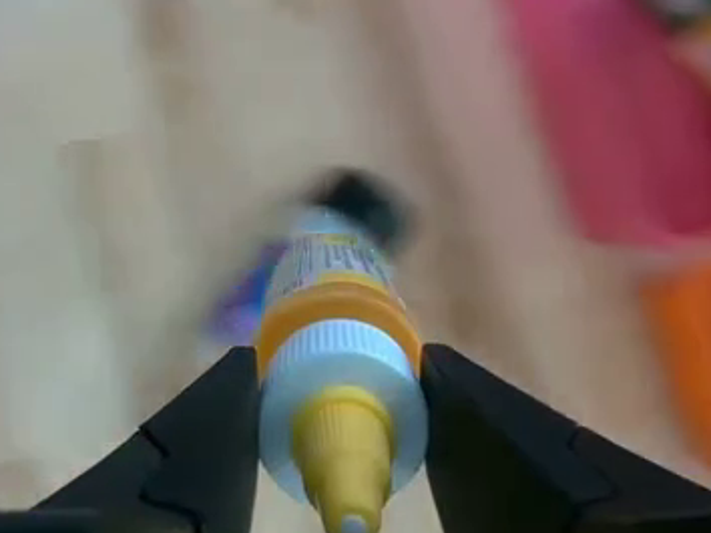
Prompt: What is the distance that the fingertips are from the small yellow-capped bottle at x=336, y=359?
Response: 1.3 cm

